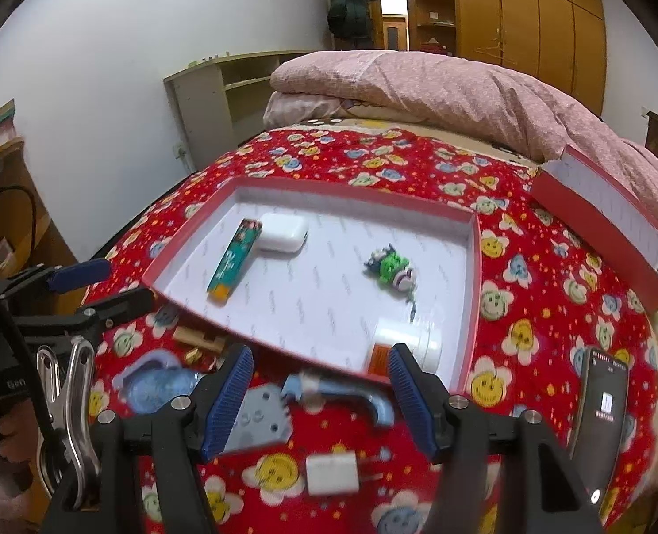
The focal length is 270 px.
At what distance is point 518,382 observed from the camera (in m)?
0.154

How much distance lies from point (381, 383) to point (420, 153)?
0.403 meters

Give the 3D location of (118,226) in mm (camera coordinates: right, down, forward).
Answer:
(-1066, -222, 1071)

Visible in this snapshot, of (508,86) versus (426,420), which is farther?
(508,86)

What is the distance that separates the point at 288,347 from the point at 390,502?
0.442 ft

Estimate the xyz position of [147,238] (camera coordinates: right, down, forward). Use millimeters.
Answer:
(-238, -40, 300)

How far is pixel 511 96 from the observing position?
0.468 m

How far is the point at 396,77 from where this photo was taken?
0.592 m

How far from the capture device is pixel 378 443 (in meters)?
0.146

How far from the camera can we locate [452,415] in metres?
0.068

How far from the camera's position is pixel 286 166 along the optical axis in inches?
15.53

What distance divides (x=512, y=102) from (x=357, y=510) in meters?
0.804

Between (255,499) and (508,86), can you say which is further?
(508,86)

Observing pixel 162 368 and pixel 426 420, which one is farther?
pixel 162 368

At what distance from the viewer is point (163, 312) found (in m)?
0.228

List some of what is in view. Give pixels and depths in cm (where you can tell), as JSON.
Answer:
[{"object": "dark phone", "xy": [600, 420]}, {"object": "white charger block", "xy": [332, 475], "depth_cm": 11.7}, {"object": "grey-blue plug", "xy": [259, 420], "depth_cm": 15.4}, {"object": "blue-and-white tube", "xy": [344, 391], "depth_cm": 15.6}]

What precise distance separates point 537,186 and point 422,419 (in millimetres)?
380

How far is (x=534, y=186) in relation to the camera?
0.967ft
